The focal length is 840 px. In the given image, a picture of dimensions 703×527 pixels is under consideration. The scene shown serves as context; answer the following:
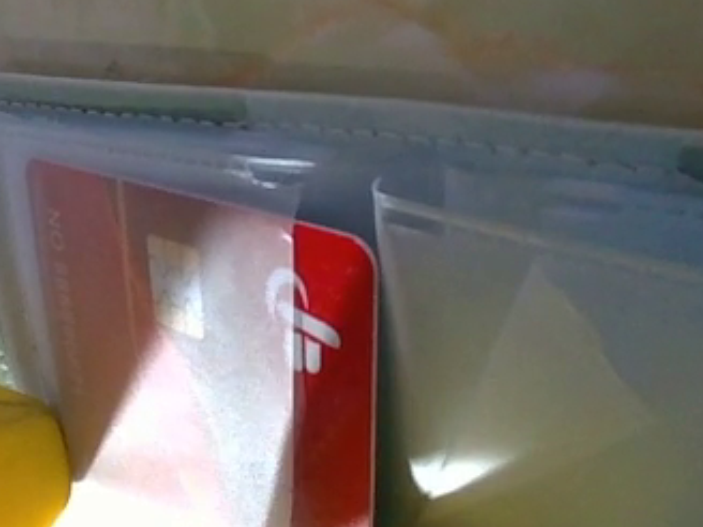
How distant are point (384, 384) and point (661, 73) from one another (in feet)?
0.131

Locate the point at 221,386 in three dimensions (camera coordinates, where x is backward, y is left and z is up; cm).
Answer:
(-9.8, 1.6, -1.5)

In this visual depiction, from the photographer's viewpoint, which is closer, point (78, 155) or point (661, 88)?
point (661, 88)

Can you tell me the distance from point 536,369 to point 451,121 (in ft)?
0.078

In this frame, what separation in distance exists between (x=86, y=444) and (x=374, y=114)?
0.069 meters

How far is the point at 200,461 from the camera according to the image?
0.105m

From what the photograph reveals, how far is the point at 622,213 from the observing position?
70mm

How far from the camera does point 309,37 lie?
0.276 feet

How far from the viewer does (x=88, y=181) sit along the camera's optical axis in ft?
0.333

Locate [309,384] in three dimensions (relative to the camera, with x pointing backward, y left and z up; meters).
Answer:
(-0.090, 0.005, -0.013)

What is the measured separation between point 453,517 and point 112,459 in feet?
0.173

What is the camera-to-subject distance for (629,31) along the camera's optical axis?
0.068 m

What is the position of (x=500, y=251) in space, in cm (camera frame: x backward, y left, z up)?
(-7.6, -1.3, 0.1)

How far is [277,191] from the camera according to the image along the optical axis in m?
0.087

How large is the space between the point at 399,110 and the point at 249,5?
21 millimetres

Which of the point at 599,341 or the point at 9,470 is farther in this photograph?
the point at 9,470

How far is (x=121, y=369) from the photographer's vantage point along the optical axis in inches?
4.28

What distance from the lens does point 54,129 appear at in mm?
104

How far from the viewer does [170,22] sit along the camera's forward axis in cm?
9.4

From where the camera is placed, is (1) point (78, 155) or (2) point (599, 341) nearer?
(2) point (599, 341)

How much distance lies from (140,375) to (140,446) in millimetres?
11
